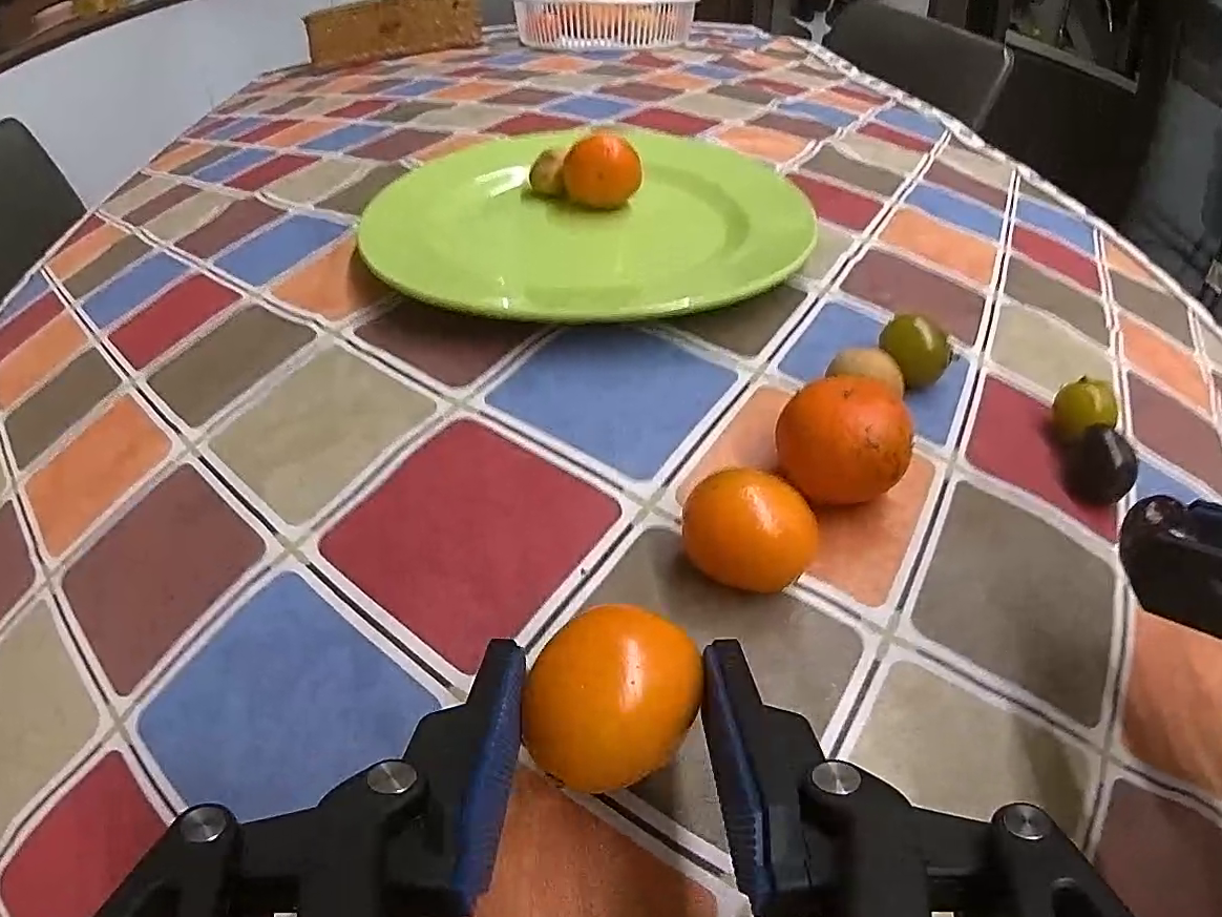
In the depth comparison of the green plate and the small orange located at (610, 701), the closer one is the small orange.
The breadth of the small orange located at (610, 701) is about thirty-one millimetres.
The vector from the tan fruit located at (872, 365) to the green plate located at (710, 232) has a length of one hundred thirty-five millimetres.
